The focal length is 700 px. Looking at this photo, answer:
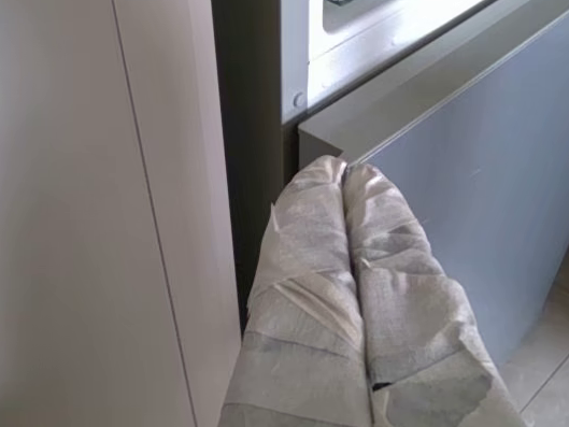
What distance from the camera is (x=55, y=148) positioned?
370 millimetres

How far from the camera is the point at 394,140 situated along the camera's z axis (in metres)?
0.497

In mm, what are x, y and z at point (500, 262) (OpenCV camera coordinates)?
(267, 62, 871)

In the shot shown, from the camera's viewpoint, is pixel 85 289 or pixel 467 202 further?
pixel 467 202

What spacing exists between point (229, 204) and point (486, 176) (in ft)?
0.866

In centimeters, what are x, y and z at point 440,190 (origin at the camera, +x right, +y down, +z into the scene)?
(13.3, -1.9, 60.4)

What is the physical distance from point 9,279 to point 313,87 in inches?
9.57

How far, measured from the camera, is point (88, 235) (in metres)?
0.424

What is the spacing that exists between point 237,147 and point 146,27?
0.497 ft

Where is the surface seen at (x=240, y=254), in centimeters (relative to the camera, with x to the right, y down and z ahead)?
(-3.8, 3.5, 59.0)

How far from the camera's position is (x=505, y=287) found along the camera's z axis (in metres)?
0.955

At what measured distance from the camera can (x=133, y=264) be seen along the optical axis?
0.471 meters

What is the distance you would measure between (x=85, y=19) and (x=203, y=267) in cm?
24.1

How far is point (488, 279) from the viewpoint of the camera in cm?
86.3

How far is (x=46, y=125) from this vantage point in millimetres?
360

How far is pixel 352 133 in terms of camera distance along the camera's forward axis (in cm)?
49.0

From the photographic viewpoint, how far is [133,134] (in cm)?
41.2

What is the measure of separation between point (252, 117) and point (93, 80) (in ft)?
0.486

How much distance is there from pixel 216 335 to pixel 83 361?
0.495ft

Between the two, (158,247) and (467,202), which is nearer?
(158,247)
